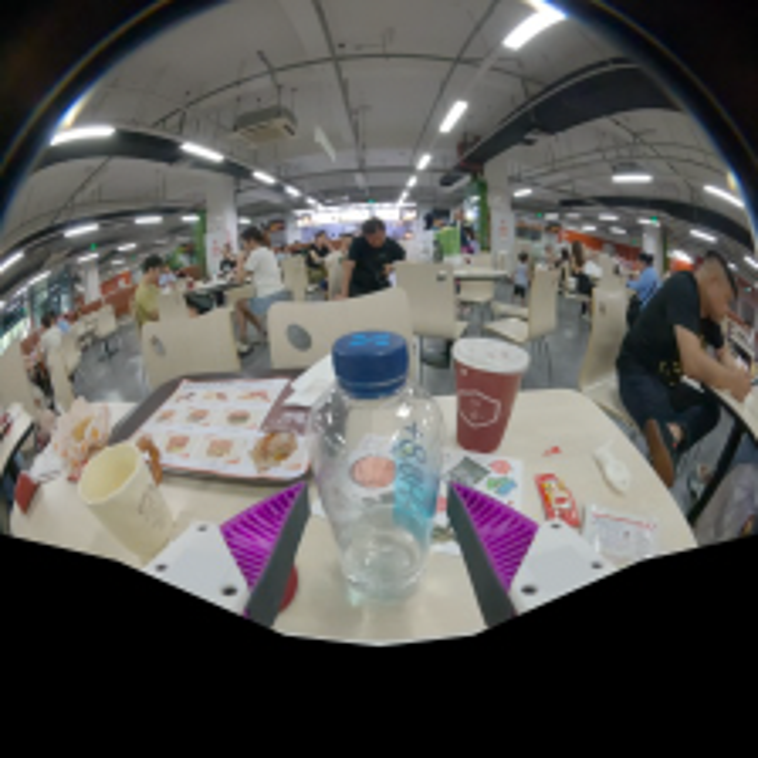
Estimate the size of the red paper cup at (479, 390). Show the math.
Physical size ≈ 14.1 cm
Edges: (460, 448), (497, 338)
Size in the image = √((497 - 460)² + (448 - 338)²) = 116 px
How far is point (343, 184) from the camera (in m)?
6.29
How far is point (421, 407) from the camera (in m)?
0.12
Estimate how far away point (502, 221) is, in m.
5.29
